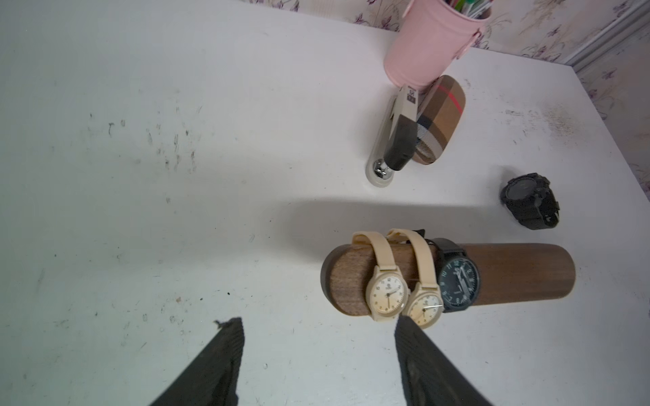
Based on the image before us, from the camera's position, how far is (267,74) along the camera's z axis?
319 mm

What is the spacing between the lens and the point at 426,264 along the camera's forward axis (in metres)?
0.17

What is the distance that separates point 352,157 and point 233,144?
0.15m

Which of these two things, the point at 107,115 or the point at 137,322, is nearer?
the point at 137,322

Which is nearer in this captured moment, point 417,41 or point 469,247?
point 469,247

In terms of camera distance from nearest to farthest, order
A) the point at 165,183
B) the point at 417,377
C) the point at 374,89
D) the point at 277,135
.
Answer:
the point at 417,377
the point at 165,183
the point at 277,135
the point at 374,89

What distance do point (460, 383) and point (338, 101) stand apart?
327 mm

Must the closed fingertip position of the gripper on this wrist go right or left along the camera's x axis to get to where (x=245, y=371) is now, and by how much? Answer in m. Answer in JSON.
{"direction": "left", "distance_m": 0.067}

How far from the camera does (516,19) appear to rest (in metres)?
0.48

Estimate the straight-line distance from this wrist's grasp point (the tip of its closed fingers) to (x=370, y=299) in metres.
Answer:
0.07

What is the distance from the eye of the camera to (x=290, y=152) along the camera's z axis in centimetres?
28.7

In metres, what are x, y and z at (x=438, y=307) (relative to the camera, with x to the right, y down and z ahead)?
(0.089, 0.077, 0.173)

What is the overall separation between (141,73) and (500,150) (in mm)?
534

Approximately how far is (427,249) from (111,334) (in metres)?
0.27

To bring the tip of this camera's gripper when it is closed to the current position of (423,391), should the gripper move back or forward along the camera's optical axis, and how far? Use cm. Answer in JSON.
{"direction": "back", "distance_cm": 1.9}

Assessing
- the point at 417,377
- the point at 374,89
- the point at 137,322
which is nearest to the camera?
the point at 417,377

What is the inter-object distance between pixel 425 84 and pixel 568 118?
0.36m

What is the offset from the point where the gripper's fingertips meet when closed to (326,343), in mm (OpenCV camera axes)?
(5, 83, 131)

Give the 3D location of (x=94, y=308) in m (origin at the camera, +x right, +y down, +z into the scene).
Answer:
(-0.192, 0.086, 0.193)

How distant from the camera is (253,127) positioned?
28.6 centimetres

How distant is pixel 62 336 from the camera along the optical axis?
18.3 centimetres

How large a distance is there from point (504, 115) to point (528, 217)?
20.5 cm

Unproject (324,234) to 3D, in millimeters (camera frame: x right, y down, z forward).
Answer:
(4, 38, 262)

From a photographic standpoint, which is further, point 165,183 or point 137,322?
point 165,183

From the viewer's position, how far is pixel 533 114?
0.44m

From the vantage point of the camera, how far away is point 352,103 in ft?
1.11

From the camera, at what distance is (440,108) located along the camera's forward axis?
0.32m
